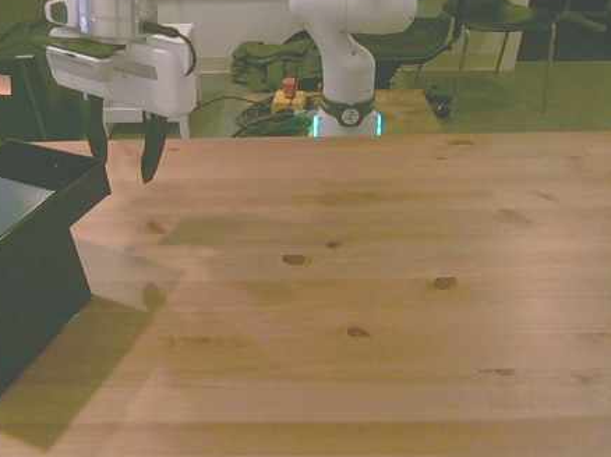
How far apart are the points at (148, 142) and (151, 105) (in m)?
0.052
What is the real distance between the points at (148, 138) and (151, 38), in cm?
11.5
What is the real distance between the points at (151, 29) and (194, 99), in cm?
8.6
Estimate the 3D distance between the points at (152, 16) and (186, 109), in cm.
10.7
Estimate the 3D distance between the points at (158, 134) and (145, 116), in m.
0.026
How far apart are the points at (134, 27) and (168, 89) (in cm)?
7.4
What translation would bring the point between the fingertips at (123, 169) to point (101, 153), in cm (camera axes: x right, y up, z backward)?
-3.3, 2.0, -1.5
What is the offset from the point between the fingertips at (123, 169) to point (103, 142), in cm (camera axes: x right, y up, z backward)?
-2.9, 3.4, -1.3
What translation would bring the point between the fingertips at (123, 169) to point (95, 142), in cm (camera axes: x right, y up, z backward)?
-3.5, 3.4, 0.0
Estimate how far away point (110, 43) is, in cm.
58.9
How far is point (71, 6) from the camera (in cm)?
58.1
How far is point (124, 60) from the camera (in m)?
0.601
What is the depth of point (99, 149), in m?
0.696
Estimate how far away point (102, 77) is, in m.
0.624
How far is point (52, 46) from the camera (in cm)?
64.3
